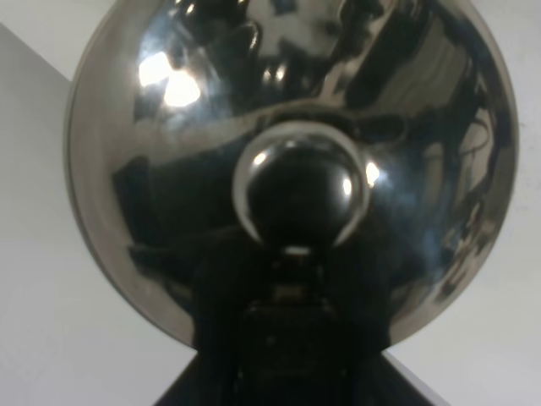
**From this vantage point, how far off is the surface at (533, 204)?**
approximately 29.0 centimetres

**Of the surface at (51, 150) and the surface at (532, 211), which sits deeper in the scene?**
the surface at (51, 150)

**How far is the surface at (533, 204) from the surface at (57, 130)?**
approximately 30.6 centimetres

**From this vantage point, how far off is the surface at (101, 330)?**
approximately 36.4 centimetres

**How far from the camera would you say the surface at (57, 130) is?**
approximately 35.9 centimetres

